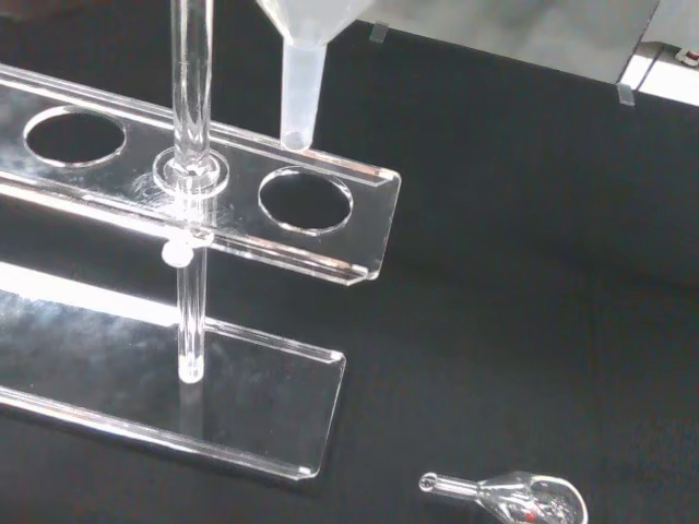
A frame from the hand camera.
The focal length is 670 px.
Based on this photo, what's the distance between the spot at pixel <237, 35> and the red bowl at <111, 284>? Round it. I don't see any red bowl in this image.
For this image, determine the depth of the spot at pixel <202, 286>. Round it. 38 cm
